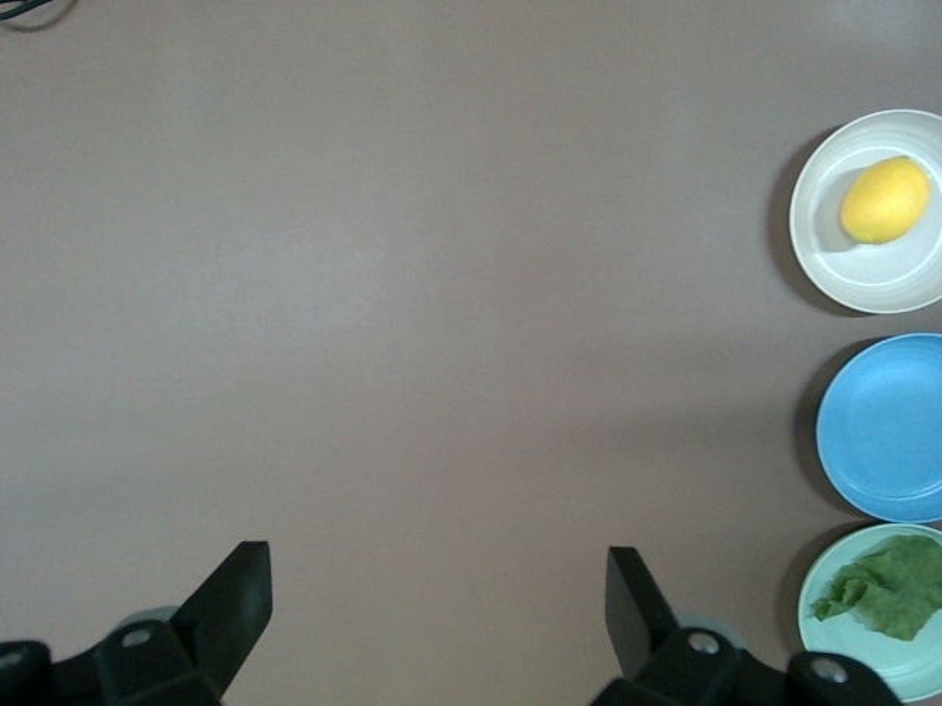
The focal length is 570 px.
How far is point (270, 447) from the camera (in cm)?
63.1
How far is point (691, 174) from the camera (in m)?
0.586
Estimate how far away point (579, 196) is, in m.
0.593
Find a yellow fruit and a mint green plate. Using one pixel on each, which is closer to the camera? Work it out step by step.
Yellow fruit: pixel (888, 197), depth ~ 51.1 cm
Mint green plate: pixel (907, 665), depth ~ 60.8 cm
Compare the depths: 51.1 < 60.8
Answer: yellow fruit
